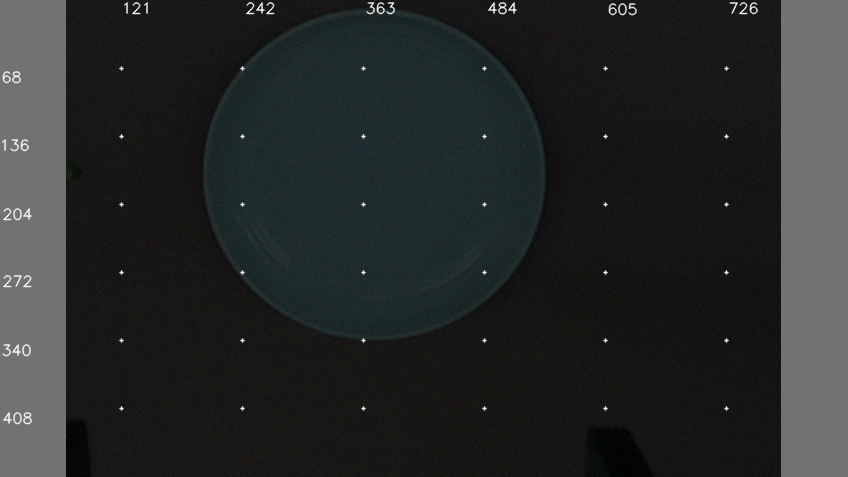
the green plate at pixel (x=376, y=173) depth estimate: 512 mm
